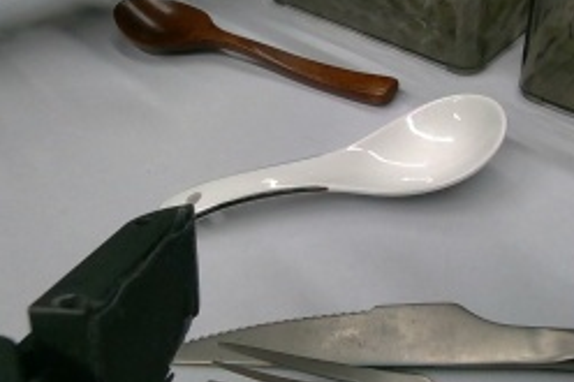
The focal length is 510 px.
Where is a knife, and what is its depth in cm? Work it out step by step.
Pixel: (413, 336)
Endpoints: (400, 366), (401, 306)
Size in the image = √((401 − 400)² + (366 − 306)²) = 60 px
Physical size ≈ 1.8 cm
Distance from the camera = focal length × physical size ÷ size in the image = 510 × 1.8 ÷ 60 = 15.3 cm
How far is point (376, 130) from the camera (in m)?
0.213
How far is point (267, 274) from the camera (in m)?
0.170
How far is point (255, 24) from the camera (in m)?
0.292
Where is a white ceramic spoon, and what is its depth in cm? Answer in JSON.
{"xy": [433, 147], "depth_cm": 18.5}
